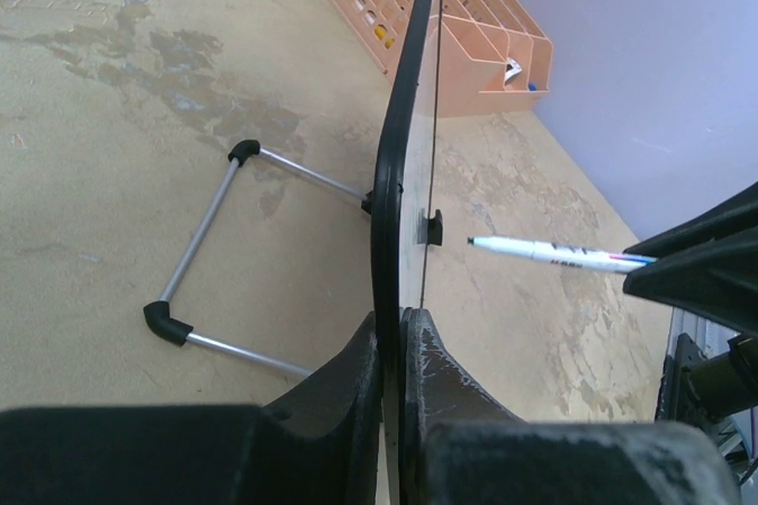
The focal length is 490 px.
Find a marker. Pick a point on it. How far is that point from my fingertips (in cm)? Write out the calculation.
Where the fingertips would meet: at (402, 321), depth ≈ 14.8 cm
Marker: at (561, 254), depth ≈ 23.2 cm
Ahead = object depth - fingertip depth = 23.2 - 14.8 = 8.4 cm
Right of the fingertips ≈ 7.2 cm
Down from the fingertips ≈ -1.8 cm
Distance = √(ahead² + right² + down²) = √(8.4² + 7.2² + (-1.8)²) = 11.2 cm
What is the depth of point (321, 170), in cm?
37.9
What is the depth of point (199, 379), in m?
0.237
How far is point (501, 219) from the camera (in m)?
0.519
